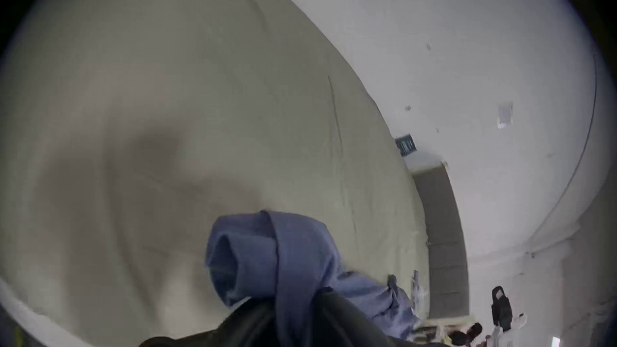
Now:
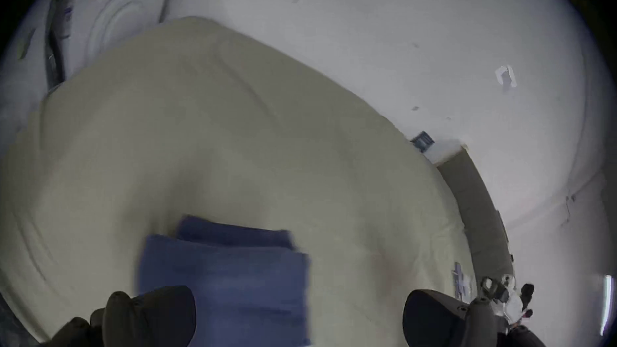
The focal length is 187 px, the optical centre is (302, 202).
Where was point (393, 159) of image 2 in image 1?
[377, 146]
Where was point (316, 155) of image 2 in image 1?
[309, 96]
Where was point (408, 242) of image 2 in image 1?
[380, 224]
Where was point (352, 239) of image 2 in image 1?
[328, 188]
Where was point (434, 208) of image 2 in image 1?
[405, 210]
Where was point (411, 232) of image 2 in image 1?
[384, 217]
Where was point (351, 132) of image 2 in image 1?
[344, 102]
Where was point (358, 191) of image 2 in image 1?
[341, 148]
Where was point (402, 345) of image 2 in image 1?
hidden
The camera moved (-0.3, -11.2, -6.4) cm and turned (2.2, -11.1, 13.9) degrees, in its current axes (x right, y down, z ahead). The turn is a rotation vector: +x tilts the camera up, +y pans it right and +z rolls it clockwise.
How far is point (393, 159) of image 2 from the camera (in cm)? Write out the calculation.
In image 1: (377, 146)
Lens distortion: too large to triangulate
Depth by eye ≈ 75.2 cm
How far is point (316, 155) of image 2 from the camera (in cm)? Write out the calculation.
In image 1: (309, 96)
Lens distortion: too large to triangulate
Depth by eye ≈ 44.1 cm
